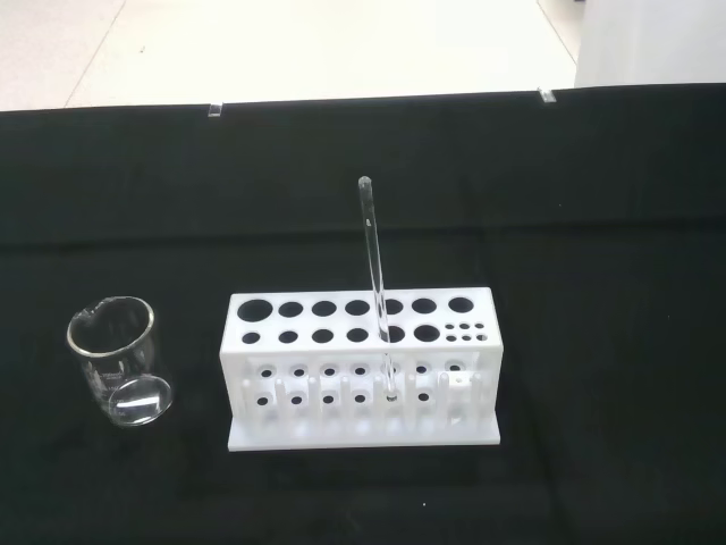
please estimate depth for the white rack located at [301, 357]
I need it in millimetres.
~559 mm
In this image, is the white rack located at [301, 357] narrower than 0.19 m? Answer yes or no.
yes
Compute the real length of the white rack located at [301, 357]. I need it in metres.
~0.226 m
